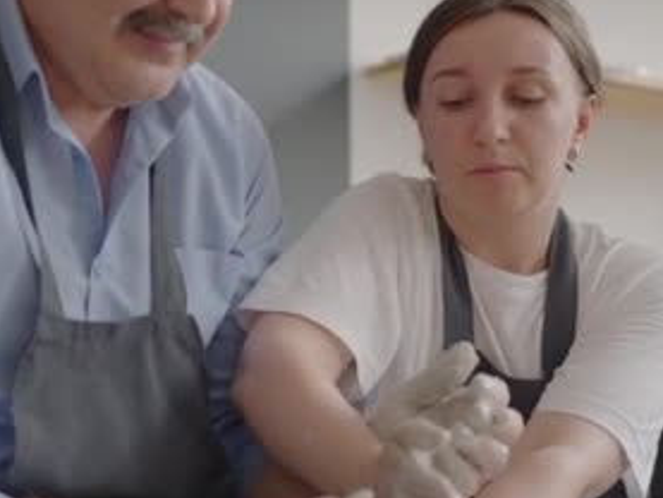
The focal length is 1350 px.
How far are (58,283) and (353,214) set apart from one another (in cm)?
34

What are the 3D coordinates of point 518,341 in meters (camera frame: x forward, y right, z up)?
(1.30, 0.18, -0.09)

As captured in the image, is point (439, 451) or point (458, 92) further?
point (458, 92)

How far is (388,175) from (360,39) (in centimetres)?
104

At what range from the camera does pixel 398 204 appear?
53.5 inches

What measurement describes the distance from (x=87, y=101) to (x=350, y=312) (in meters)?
0.30

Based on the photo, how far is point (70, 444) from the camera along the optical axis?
1.08m

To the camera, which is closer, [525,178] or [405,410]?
[405,410]

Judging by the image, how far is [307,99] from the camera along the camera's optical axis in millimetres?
2287

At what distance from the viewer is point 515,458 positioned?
114cm

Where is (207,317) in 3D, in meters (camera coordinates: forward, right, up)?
(1.26, -0.12, -0.06)

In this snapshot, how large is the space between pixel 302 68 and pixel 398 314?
3.46ft

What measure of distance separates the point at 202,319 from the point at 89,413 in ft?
0.63

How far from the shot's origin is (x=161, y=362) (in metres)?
1.16

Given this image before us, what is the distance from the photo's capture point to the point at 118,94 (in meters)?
1.16

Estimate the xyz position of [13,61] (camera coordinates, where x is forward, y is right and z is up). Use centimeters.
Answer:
(114, -27, 16)

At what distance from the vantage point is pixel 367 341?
4.12 ft

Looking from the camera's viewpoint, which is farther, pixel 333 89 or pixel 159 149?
pixel 333 89

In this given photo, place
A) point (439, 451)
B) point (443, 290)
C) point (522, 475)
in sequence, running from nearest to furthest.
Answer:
point (439, 451) < point (522, 475) < point (443, 290)

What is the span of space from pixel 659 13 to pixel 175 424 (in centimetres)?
202

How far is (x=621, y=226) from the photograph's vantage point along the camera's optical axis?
2.82 metres

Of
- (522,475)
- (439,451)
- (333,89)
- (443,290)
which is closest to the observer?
(439,451)

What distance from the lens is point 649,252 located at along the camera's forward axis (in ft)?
4.42
